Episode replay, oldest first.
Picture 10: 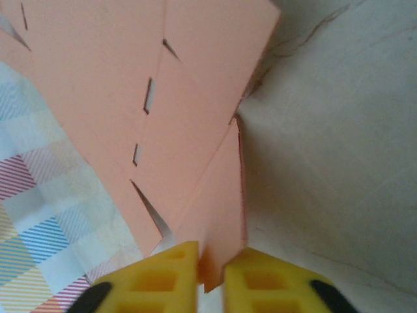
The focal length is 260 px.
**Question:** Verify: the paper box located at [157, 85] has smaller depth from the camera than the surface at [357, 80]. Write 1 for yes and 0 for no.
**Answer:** 0

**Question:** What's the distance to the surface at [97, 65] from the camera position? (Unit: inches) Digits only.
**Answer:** 5.5

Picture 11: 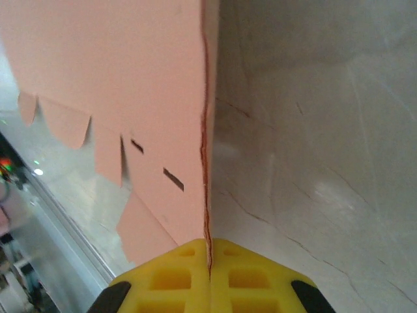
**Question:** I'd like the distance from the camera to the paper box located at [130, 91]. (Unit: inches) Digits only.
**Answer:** 6.2

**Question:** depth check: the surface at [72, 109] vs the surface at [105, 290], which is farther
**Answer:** surface at [72, 109]

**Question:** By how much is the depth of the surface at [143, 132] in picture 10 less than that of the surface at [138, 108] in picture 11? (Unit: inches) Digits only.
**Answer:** 1.0

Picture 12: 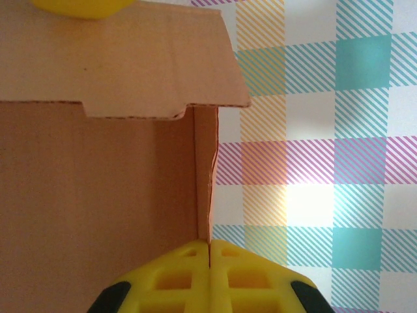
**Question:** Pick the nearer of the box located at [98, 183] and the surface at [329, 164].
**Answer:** box located at [98, 183]

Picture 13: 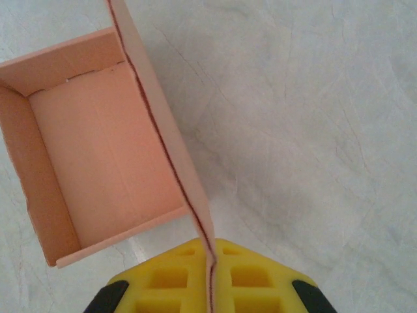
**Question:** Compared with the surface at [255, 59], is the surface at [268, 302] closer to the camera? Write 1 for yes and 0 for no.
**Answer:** 1

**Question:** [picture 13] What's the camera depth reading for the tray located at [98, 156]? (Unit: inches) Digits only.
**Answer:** 8.8

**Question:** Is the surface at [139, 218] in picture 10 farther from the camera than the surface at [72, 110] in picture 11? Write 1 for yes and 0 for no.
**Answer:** 0

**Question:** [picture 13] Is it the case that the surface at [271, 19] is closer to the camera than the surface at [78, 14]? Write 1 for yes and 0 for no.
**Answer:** 1

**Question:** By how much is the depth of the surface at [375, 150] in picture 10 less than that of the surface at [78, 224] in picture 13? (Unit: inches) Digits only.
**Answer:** 6.1

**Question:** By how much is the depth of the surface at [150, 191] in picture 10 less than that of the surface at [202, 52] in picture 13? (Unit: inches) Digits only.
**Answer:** 2.6

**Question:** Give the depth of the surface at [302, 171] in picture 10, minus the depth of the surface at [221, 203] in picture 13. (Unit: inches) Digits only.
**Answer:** -5.3

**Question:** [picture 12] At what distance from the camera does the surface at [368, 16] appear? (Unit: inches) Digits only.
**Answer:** 17.0

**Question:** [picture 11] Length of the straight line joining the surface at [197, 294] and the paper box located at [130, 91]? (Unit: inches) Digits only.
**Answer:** 5.2

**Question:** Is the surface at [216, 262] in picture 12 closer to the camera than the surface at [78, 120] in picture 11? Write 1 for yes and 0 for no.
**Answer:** 1

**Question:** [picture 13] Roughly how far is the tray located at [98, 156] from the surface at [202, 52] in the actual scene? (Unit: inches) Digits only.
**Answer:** 5.1

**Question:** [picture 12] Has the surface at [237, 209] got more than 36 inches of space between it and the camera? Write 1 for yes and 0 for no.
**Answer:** 0

